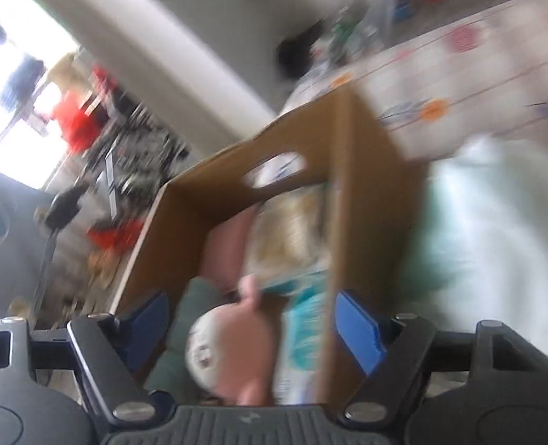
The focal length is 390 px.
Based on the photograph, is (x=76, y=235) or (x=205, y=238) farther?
(x=76, y=235)

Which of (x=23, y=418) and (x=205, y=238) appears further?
(x=205, y=238)

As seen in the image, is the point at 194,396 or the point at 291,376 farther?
the point at 194,396

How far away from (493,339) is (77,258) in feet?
8.291

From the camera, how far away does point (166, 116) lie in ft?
5.351

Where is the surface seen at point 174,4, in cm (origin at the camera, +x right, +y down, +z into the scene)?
(-39.1, -87.2, 136.8)

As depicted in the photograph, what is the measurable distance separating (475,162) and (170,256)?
385mm

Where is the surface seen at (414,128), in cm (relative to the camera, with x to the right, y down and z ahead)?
(17.3, -11.3, 45.0)

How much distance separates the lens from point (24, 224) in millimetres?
2032

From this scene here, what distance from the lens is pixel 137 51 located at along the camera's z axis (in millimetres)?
1517

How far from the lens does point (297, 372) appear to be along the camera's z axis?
30.3 centimetres

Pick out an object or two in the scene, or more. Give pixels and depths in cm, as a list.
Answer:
- brown cardboard box (370, 178): 31.9 cm

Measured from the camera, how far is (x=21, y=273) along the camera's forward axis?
198.5cm

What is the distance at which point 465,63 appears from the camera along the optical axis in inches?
17.30

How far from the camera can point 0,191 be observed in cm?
194.8

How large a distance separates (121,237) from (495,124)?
2.069 meters

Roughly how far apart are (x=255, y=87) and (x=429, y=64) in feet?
4.015

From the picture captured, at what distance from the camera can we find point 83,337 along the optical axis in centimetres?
7.7
